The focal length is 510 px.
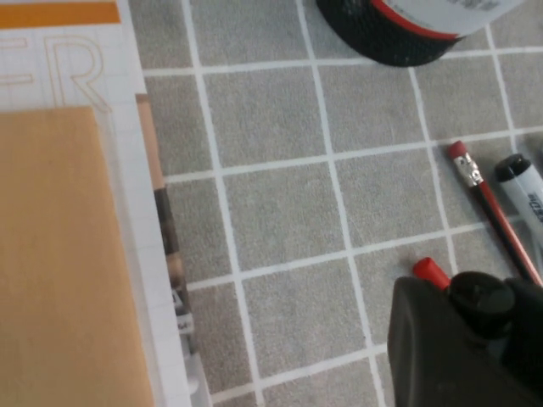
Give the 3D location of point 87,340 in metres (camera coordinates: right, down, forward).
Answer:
(-0.050, 0.036, 0.144)

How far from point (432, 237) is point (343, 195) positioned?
0.145ft

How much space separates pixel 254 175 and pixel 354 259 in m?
0.053

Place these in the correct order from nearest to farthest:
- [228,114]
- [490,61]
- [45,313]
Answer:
[45,313]
[228,114]
[490,61]

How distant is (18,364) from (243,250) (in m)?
0.083

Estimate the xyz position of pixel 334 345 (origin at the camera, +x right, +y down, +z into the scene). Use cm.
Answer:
(2.6, 5.2, 19.9)

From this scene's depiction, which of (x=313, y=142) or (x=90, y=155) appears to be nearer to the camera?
(x=90, y=155)

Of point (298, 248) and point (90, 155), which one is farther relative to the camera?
point (298, 248)

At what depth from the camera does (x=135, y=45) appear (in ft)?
0.600

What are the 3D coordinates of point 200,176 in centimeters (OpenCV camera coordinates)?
(-2.4, -1.2, 19.0)

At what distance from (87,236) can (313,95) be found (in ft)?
0.355

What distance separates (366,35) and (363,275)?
97mm

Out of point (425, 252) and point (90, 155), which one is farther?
point (425, 252)

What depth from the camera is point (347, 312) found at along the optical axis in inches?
7.95

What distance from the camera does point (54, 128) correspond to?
5.84 inches

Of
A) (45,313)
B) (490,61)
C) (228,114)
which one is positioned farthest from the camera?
(490,61)

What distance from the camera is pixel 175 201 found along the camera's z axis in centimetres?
18.6

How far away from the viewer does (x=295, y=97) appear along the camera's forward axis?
0.207m

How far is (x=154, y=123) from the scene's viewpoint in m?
0.186

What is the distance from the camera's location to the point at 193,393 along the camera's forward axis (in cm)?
16.4

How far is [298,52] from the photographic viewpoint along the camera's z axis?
0.210m

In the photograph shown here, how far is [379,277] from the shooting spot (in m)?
0.209
